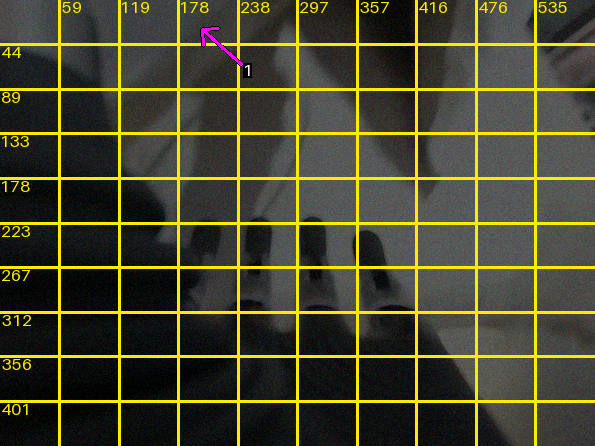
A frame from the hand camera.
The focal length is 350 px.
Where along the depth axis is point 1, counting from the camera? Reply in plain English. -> The distance from the camera to point 1 is 8.3 inches.
